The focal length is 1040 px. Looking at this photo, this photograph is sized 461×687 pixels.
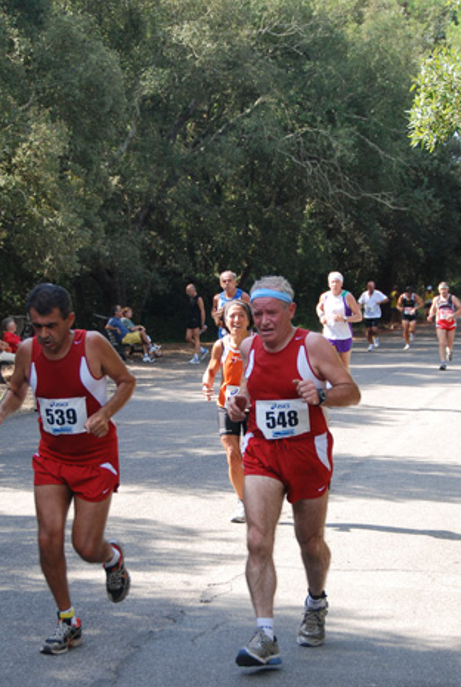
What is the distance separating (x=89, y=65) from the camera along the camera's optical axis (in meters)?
23.8

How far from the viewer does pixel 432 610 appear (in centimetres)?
553

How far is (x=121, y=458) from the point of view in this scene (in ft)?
35.7

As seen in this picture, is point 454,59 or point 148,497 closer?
point 148,497

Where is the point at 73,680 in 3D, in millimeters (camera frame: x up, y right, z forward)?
(-1482, -692, 4511)

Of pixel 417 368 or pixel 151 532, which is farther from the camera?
pixel 417 368

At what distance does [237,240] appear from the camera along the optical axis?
3454 centimetres

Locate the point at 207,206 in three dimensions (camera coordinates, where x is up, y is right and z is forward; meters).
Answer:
(4.10, -0.69, 31.15)

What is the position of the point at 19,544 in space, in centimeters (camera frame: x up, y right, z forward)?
(-140, -146, 715)

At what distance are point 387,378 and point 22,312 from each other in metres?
15.8

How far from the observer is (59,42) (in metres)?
23.9

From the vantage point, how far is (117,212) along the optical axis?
28493 millimetres

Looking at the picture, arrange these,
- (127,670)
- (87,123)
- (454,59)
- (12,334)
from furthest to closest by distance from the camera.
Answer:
1. (87,123)
2. (12,334)
3. (454,59)
4. (127,670)

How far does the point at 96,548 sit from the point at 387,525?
321cm

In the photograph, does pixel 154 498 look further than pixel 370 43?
No

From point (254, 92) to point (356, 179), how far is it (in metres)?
6.32

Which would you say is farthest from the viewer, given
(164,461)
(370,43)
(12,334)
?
(370,43)

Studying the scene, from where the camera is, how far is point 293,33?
30.7m

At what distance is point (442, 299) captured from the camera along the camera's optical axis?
2150 cm

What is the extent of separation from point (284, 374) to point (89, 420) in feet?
3.13

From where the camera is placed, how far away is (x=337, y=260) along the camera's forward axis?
4278 centimetres

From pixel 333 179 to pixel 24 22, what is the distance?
38.1 ft

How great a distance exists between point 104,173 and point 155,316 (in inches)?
432
